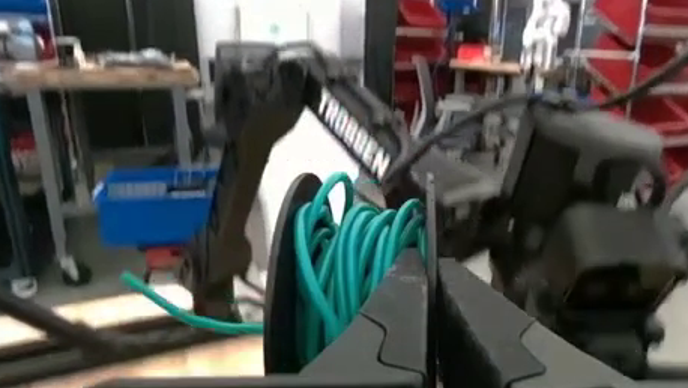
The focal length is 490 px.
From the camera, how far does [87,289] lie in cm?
230.9

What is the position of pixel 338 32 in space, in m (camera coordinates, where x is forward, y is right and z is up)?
(4.992, -0.039, 1.652)

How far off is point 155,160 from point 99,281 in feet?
4.353

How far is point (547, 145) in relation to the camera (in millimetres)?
262

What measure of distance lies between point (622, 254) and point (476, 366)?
0.162 meters

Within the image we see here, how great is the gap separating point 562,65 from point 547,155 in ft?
11.076

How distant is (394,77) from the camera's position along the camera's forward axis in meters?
4.780

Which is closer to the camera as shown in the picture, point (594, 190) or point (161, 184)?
point (594, 190)

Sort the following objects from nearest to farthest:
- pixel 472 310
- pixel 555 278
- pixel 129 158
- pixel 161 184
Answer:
pixel 472 310, pixel 555 278, pixel 161 184, pixel 129 158

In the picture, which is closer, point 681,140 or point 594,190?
point 594,190

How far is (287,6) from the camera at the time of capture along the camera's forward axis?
4.657 metres

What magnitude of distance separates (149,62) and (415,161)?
2391mm

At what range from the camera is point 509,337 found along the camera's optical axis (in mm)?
66

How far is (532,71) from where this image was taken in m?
3.385

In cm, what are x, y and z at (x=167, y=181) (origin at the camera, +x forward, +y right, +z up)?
(216.5, -75.2, 5.5)

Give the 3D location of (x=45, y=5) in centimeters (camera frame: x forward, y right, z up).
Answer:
(350.8, -204.0, 129.9)

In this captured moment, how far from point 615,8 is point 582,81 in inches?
21.49

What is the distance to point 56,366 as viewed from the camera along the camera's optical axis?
0.630 meters

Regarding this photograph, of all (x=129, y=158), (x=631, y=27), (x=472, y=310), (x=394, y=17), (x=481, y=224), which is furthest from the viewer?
(x=394, y=17)

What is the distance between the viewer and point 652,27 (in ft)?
8.388

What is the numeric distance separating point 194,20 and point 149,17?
1.380 ft

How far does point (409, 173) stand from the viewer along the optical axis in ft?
1.120
